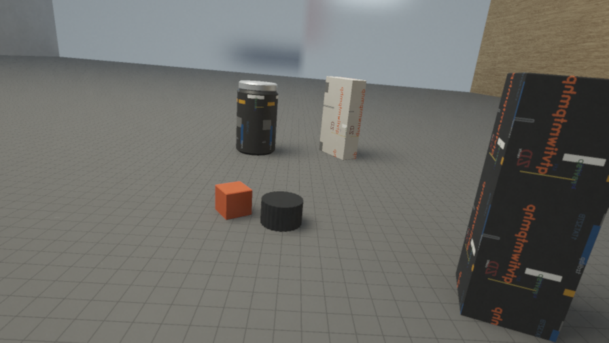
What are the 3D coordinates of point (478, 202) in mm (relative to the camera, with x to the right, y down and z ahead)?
(157, 28, 304)

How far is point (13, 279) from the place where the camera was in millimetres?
284

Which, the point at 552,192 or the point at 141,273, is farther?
the point at 141,273

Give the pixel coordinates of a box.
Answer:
(342, 116)

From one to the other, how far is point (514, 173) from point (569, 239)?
62 mm

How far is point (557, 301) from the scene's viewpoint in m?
0.258

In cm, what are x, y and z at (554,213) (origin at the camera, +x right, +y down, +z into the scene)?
(18.1, 3.0, 24.3)

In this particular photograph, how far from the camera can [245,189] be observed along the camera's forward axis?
0.426 m

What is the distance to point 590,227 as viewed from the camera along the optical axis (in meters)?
0.237

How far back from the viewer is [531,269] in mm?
258

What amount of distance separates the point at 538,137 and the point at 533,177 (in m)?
0.029

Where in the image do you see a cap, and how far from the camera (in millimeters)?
[281,211], 394 millimeters

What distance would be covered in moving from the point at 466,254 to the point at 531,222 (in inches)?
2.93

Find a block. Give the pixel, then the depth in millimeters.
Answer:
(233, 200), 416 millimeters

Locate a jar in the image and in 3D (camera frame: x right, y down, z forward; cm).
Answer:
(256, 118), at (-9.7, -10.8, 68.0)

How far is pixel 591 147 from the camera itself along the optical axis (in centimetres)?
22.5

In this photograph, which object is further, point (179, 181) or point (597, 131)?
point (179, 181)

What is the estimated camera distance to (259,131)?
2.265 feet

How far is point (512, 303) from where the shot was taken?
270 millimetres

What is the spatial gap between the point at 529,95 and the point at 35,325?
0.383m
